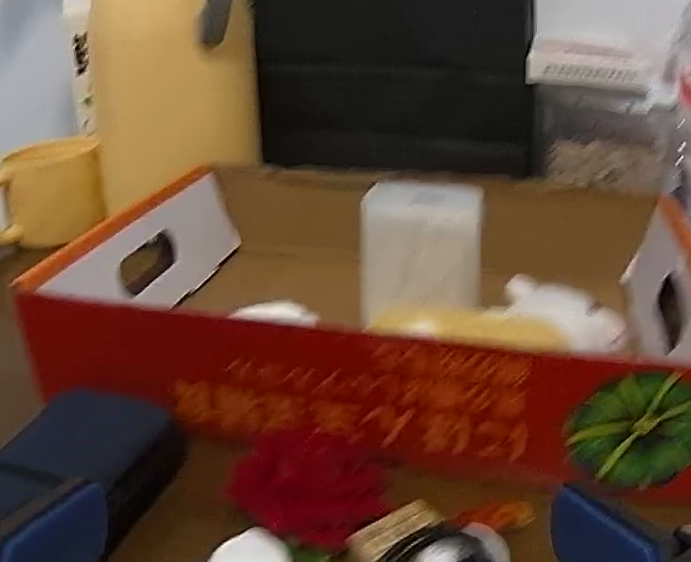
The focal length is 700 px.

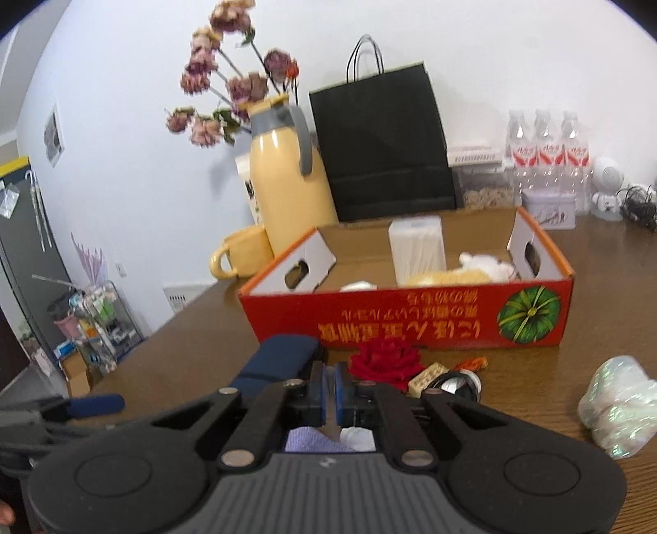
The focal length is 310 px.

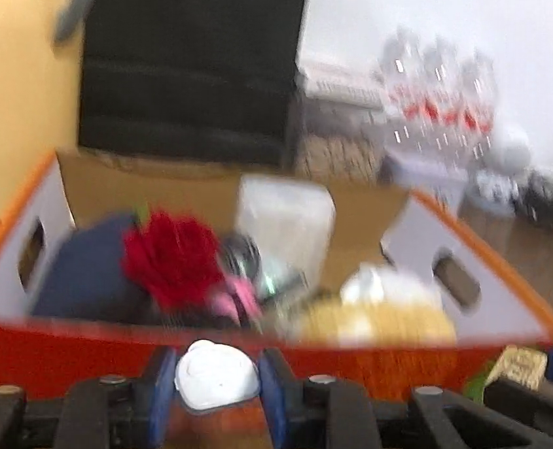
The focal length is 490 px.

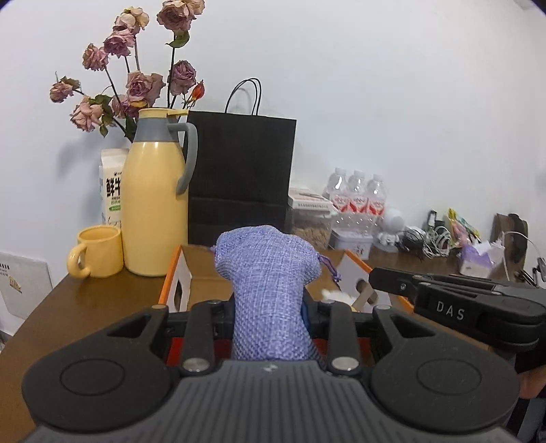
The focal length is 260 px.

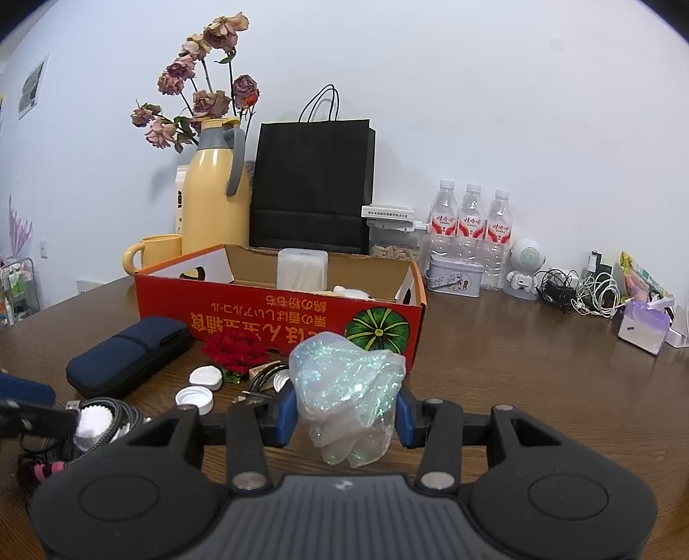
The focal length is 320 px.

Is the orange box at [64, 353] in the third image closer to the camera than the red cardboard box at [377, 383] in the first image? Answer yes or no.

Yes

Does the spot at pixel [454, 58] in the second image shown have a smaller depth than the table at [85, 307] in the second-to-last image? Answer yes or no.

No

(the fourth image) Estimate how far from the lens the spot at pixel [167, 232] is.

0.438 m

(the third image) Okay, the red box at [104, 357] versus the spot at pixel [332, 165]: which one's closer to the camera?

The red box at [104, 357]

